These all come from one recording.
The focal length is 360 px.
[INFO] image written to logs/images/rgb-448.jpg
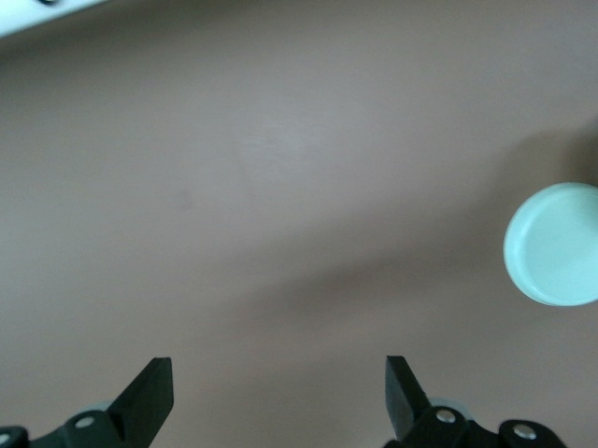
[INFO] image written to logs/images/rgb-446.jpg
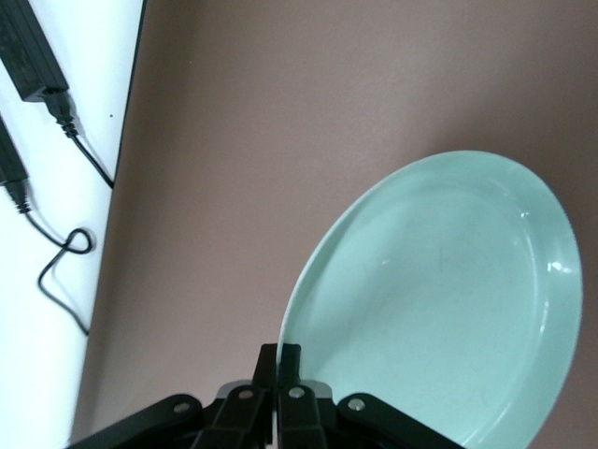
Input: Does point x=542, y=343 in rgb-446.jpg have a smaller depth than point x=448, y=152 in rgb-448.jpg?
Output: yes
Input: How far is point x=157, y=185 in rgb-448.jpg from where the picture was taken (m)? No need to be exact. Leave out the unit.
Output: 0.51
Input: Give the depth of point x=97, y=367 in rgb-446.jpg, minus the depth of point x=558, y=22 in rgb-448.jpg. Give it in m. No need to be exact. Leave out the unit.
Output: 0.09
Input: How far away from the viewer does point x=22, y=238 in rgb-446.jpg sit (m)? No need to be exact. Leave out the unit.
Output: 0.52
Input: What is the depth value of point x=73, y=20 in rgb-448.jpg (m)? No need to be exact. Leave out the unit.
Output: 0.47
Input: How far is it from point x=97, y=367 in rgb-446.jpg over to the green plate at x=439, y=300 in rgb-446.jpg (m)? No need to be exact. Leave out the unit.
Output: 0.56
